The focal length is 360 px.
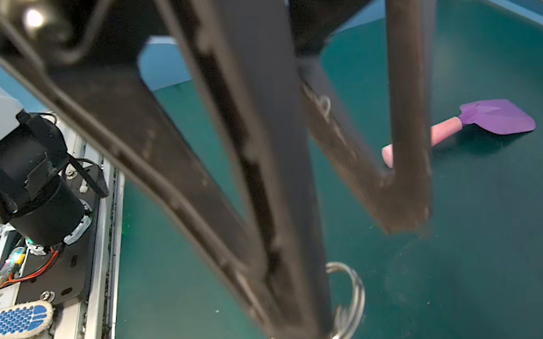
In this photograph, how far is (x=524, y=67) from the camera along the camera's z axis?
0.490m

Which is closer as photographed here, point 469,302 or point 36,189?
point 469,302

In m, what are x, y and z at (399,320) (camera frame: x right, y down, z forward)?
(0.112, 0.121, 0.301)

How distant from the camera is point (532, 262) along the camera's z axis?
0.304 meters

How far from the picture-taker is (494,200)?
355mm

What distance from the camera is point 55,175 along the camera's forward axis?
0.400 m

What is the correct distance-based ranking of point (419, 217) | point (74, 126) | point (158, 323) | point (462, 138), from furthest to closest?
point (462, 138), point (158, 323), point (419, 217), point (74, 126)

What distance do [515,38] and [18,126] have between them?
692 mm

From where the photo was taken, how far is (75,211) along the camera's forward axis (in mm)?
434

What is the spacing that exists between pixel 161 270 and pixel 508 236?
0.354m

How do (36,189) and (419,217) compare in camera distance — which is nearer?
(419,217)

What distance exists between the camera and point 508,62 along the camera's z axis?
50.8cm

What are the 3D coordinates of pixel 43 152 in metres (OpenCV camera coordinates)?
(-0.220, -0.017, 0.378)

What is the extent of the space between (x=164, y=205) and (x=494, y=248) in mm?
341

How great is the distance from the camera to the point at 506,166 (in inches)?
15.02

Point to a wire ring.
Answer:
(361, 299)

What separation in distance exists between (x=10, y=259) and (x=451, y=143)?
1.745ft

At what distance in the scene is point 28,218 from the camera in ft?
1.297
